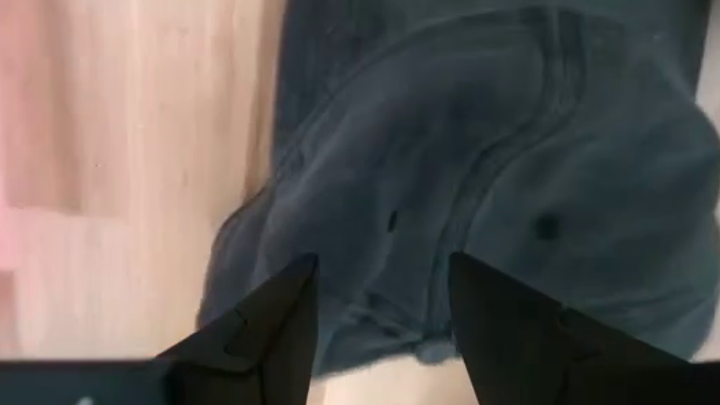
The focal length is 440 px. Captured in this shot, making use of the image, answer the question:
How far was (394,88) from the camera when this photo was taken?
0.16 metres

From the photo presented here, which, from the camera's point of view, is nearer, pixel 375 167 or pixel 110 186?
pixel 375 167

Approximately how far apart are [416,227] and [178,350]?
0.366 ft

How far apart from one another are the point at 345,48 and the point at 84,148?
0.11 m

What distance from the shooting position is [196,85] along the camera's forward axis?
0.17 meters

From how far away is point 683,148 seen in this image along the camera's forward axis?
16.7 centimetres

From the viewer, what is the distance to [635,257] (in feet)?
0.56

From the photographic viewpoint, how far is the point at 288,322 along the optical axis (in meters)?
0.07

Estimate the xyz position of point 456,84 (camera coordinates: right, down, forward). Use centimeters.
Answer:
(3.4, -4.2, 15.9)

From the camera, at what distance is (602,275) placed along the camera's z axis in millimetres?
171

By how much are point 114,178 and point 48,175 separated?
0.03 metres

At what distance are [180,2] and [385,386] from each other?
19.6 cm

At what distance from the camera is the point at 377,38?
163 millimetres

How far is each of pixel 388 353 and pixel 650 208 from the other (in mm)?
114

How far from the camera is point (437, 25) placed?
0.532ft

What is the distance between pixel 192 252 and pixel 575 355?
165 millimetres

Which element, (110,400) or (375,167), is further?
(375,167)

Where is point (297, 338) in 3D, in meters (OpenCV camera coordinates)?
(-0.011, 0.024, 0.079)

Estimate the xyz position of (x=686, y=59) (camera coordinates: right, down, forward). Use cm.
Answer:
(13.0, -5.7, 17.8)

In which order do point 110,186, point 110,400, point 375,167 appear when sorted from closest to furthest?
point 110,400 → point 375,167 → point 110,186

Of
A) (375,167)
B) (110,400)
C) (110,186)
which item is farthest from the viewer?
(110,186)

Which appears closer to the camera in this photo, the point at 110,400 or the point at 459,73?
the point at 110,400

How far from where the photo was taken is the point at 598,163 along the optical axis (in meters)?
0.17
